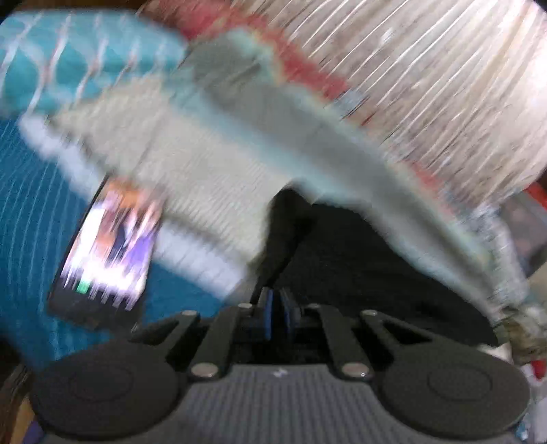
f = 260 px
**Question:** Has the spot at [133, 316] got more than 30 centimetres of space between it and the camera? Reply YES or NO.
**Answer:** NO

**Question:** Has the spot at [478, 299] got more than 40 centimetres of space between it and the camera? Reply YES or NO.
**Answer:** YES

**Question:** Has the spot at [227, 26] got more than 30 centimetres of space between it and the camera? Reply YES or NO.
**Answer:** YES

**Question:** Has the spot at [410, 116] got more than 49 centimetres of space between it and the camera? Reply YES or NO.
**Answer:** YES

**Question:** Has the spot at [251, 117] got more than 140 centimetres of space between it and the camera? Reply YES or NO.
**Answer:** NO

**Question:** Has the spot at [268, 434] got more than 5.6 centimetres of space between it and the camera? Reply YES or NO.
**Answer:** NO

